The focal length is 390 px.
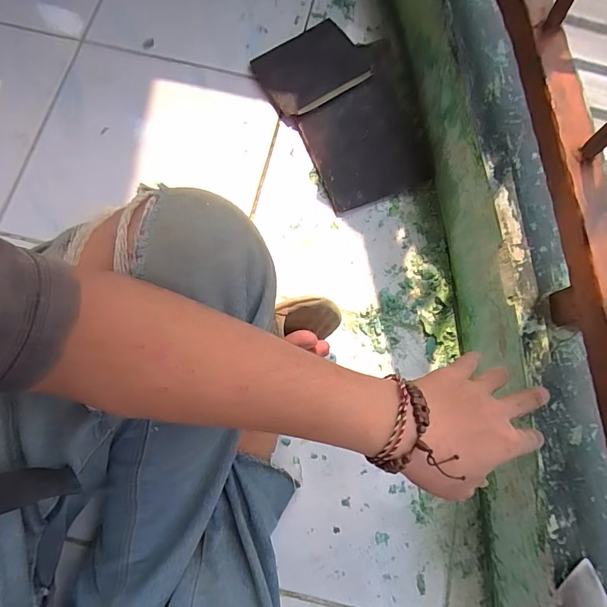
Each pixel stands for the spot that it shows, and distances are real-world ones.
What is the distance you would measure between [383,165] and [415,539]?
44.9 cm

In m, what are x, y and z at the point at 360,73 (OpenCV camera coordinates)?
(0.081, -0.328, 0.551)

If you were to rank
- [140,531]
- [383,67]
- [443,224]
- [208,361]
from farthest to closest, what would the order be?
[383,67] → [443,224] → [140,531] → [208,361]

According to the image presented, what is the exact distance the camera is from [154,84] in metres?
0.54

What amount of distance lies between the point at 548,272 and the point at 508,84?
0.709ft

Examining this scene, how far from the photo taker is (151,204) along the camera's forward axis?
264 millimetres

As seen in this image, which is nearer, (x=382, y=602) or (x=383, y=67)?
(x=382, y=602)

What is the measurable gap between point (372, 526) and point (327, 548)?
0.05 m

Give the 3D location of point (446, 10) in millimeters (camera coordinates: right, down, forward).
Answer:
(165, -338, 445)

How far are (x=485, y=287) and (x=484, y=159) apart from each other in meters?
0.13

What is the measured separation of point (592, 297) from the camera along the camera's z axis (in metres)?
0.30

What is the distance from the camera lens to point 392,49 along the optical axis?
1.864 feet

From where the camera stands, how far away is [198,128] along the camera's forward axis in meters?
0.59

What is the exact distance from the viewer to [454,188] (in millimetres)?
460

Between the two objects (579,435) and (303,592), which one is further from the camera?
(303,592)

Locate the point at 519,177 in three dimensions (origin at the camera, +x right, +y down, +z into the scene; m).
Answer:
(0.216, -0.126, 0.387)

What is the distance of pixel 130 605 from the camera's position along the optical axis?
0.976ft

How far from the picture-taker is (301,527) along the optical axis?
0.41 meters

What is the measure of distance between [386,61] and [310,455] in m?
0.55

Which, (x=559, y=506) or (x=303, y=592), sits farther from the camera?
(x=303, y=592)

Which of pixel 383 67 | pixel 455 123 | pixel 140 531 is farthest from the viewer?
pixel 383 67

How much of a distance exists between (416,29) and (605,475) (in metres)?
0.57

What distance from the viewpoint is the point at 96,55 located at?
1.830ft
